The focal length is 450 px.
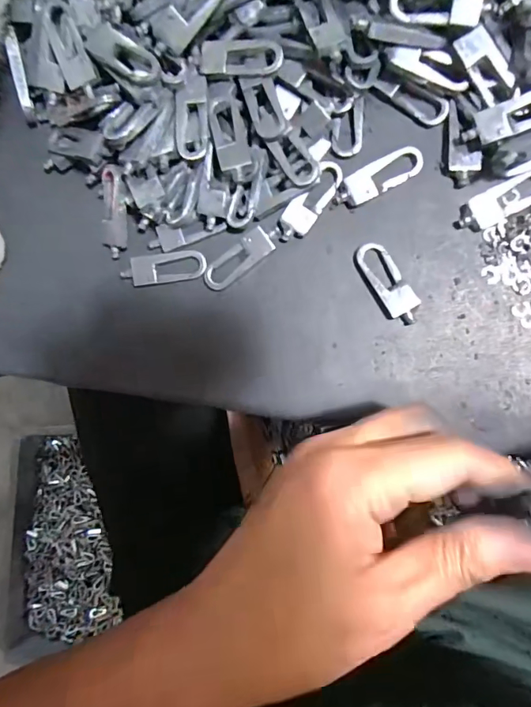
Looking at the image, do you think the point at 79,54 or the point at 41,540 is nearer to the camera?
the point at 79,54

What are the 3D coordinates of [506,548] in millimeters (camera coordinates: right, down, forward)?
(76, 62, 143)

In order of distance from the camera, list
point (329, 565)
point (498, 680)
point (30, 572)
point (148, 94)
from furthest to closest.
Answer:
point (30, 572), point (498, 680), point (148, 94), point (329, 565)

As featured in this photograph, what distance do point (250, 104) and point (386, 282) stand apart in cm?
10.7

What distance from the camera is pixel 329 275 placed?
227 millimetres

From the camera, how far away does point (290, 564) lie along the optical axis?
142 millimetres

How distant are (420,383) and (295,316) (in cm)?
7.0

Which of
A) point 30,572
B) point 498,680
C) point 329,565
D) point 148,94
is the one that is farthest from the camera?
point 30,572

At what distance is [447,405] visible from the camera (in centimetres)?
22.0

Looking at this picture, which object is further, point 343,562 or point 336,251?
point 336,251

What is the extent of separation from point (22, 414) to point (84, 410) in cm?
82.3

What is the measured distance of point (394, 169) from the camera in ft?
0.722

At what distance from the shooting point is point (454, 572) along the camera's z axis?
0.145 meters

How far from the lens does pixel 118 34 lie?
8.20 inches

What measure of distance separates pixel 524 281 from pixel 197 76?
18.2 cm

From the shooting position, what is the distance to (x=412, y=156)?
0.719 ft

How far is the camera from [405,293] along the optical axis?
21.7cm

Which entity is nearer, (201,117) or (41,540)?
(201,117)

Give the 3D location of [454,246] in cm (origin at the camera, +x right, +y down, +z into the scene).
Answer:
(9.1, -5.1, 21.8)

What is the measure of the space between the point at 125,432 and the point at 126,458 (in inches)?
0.83

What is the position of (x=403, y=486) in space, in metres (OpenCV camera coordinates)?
(0.046, 0.044, 0.150)

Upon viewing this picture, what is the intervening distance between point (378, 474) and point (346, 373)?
0.084 meters

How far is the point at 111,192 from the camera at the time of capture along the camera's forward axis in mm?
231
